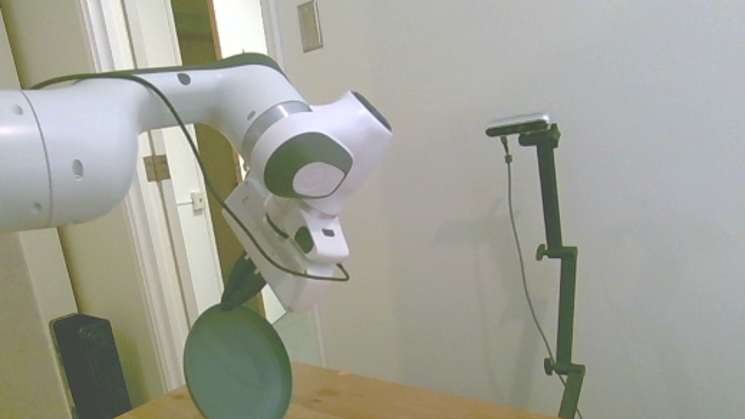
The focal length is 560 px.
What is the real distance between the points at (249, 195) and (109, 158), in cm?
32.0
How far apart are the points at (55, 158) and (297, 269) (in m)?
0.338
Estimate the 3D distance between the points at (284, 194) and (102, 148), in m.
0.204
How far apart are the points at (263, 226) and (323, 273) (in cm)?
11.3
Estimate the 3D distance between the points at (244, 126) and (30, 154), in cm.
23.3
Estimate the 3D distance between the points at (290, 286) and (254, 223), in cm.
10.7
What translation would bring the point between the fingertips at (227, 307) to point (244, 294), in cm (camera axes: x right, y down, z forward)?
3.0, -1.9, -3.2
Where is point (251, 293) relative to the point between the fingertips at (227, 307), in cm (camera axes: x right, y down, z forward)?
3.9, -2.1, -2.6
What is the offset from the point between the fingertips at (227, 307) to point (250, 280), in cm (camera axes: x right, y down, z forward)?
4.0, -3.9, -4.6
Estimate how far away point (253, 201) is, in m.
0.758
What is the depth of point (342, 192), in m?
0.674
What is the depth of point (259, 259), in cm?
74.6
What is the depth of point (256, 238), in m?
0.750
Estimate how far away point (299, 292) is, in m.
0.696
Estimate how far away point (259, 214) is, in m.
0.751
